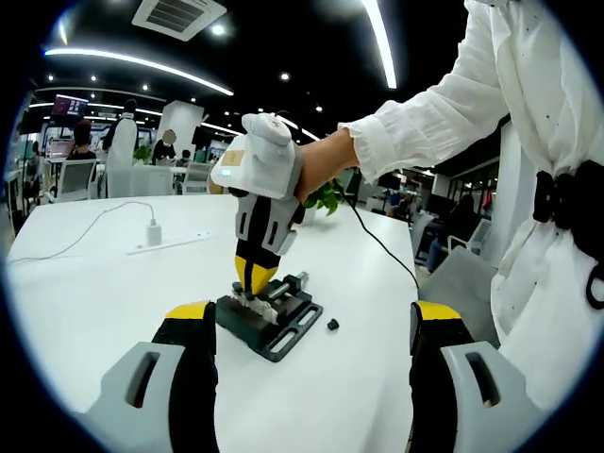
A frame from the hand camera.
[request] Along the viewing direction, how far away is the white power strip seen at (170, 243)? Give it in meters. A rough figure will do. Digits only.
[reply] 0.42
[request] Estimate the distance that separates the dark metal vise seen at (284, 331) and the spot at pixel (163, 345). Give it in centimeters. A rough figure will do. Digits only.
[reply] 23
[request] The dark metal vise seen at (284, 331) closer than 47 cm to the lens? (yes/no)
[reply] yes
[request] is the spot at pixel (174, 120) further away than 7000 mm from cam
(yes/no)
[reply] no
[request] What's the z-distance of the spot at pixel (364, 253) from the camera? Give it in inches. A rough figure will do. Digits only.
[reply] 27
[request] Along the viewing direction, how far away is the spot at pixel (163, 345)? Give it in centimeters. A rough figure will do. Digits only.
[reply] 5
